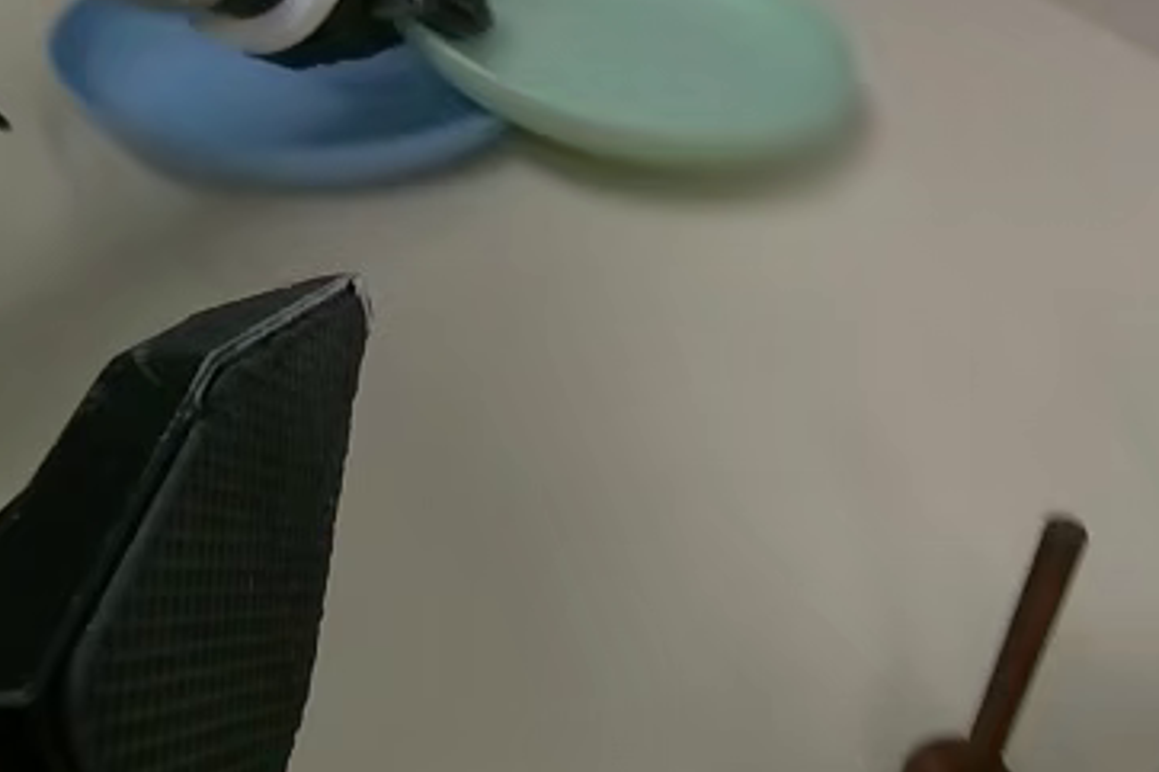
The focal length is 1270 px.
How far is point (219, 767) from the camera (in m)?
0.070
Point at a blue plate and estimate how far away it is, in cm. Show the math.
Location: (206, 110)
Edge pixels: (60, 76), (487, 144)
Size in pixels = √((487 − 60)² + (144 − 76)²) = 432 px
Physical size ≈ 15.7 cm
Distance = focal length × physical size ÷ size in pixels = 1270 × 15.7 ÷ 432 = 46.2 cm
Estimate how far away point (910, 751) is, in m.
0.257
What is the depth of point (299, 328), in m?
0.087
